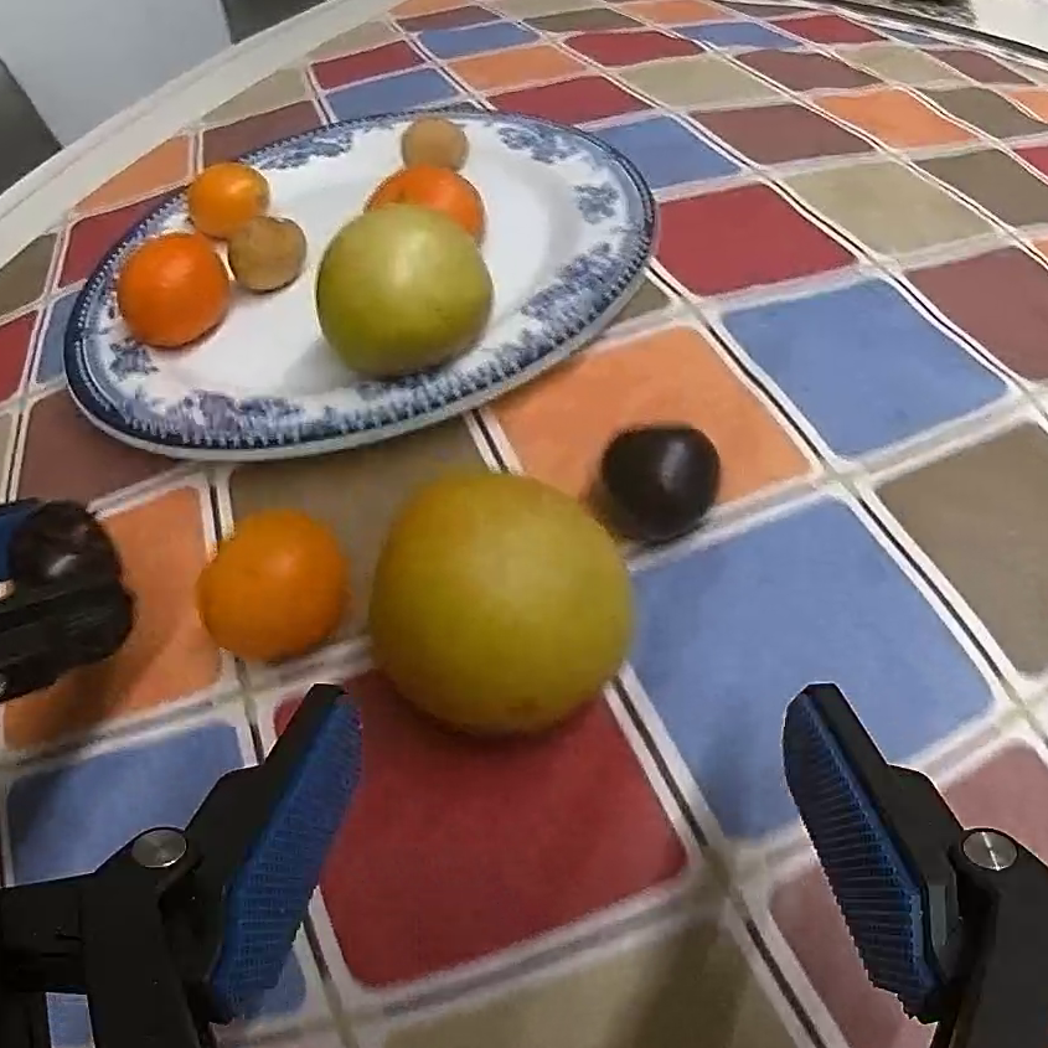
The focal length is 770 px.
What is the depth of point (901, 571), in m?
0.167
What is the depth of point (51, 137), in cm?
63.8
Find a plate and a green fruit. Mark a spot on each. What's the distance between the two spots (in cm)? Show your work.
Plate: at (572, 220), depth ≈ 25.5 cm
Green fruit: at (502, 595), depth ≈ 12.1 cm
Offset across the image ≈ 11.1 cm
Depth offset = 25.5 - 12.1 = 13.4 cm
Total distance = sqrt(offset across the image^2 + depth offset^2) = sqrt(11.1^2 + 13.4^2) = 17.4 cm
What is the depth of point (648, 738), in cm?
14.5
